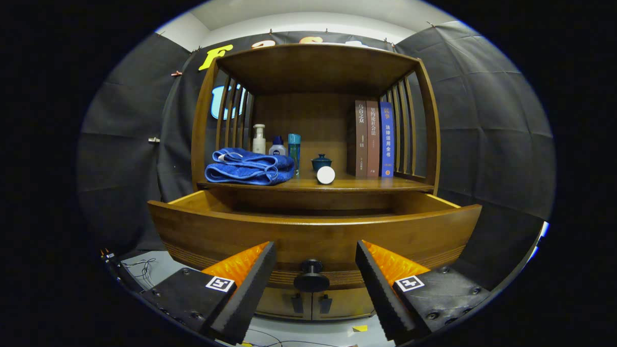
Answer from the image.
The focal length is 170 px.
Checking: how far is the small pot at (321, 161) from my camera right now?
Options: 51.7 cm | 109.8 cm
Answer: 51.7 cm
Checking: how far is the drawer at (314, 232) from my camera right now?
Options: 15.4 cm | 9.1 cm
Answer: 15.4 cm
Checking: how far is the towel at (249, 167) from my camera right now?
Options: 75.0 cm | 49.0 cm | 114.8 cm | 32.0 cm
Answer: 32.0 cm
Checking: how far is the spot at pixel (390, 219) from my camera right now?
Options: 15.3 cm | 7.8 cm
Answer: 15.3 cm
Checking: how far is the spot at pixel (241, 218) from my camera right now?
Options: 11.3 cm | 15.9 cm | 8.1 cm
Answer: 15.9 cm
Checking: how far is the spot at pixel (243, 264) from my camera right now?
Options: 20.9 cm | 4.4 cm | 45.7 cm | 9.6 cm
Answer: 9.6 cm
